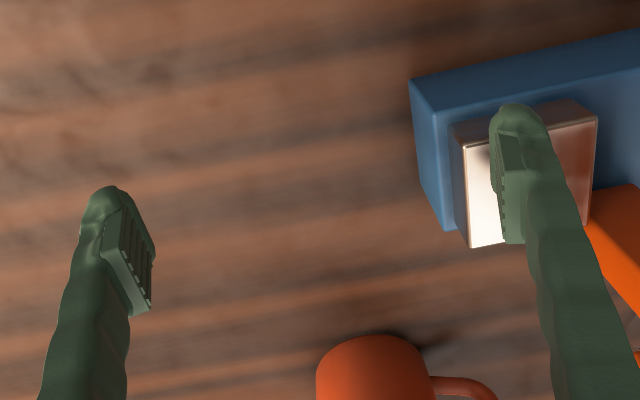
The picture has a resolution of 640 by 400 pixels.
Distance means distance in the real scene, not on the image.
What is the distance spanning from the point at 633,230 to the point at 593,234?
0.01 metres

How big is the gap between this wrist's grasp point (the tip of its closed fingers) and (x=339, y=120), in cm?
7.7

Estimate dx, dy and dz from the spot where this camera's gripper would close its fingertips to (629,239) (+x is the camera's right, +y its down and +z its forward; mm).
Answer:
(120, 21, 8)

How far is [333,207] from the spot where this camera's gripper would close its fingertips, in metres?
0.09

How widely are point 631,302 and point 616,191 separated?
5.4 cm

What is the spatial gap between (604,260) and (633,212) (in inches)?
0.94

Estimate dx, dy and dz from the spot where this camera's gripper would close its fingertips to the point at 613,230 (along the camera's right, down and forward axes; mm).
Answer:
(118, 18, 14)

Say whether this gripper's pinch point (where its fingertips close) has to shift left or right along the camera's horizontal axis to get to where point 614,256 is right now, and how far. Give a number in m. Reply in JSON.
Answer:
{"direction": "right", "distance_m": 0.115}

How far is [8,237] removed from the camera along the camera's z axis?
26.9cm

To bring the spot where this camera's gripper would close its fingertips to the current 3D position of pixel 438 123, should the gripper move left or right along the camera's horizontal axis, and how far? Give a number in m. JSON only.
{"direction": "right", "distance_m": 0.050}

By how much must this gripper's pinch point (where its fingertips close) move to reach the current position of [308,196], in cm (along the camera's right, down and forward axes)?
(-0.4, 0.4, 8.9)

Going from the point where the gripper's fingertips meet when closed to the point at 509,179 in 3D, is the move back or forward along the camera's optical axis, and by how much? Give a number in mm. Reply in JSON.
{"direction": "back", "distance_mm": 43}

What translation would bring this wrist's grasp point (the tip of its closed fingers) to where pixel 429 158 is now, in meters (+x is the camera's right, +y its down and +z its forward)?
(0.052, -0.013, 0.043)

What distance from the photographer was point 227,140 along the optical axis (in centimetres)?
24.6

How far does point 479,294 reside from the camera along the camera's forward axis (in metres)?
0.31

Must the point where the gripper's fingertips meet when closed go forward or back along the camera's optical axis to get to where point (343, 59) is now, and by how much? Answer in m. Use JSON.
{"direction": "forward", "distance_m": 0.052}

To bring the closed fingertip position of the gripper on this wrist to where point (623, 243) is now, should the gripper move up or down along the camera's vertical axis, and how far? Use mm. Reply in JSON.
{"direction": "down", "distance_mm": 22}

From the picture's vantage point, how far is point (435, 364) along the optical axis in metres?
0.34

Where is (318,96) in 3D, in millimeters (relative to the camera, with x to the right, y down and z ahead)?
(-1, -50, 237)

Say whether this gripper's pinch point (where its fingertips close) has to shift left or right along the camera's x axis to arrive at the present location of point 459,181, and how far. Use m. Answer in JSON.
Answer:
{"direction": "right", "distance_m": 0.058}
